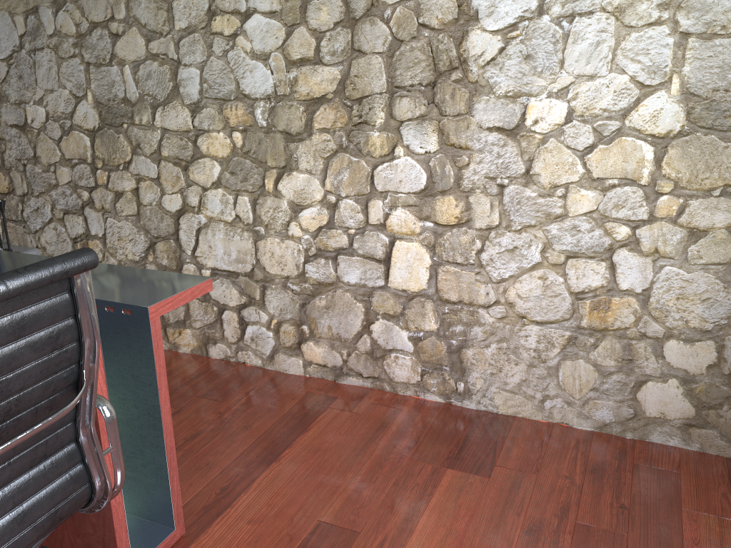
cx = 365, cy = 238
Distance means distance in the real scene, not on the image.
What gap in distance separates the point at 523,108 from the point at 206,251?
1.57 meters

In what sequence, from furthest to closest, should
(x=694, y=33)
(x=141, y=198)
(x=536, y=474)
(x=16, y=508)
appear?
(x=141, y=198) > (x=536, y=474) > (x=694, y=33) > (x=16, y=508)

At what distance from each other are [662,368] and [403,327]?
96 centimetres

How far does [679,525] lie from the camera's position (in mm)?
1855

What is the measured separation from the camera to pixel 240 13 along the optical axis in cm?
256

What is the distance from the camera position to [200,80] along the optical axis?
2721mm

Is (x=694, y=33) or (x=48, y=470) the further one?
(x=694, y=33)

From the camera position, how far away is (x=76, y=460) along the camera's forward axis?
4.23ft

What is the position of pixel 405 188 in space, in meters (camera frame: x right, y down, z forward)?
(0.16, -0.19, 2.44)

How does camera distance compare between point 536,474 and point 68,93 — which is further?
point 68,93

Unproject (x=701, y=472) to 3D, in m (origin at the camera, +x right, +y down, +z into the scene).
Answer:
(1.11, 0.78, 2.09)

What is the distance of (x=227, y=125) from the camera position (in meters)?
2.71

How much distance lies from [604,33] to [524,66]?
0.88 feet

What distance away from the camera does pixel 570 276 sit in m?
2.25

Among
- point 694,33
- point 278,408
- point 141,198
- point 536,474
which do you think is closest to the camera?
point 694,33

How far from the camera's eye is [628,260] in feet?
7.06

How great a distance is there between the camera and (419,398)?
104 inches

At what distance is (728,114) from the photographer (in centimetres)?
194

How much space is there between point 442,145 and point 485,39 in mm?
400

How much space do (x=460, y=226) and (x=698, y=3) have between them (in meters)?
1.04

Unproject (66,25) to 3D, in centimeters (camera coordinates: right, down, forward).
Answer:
(-140, -100, 295)

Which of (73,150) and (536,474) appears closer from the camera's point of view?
(536,474)

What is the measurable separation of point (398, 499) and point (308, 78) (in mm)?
1578
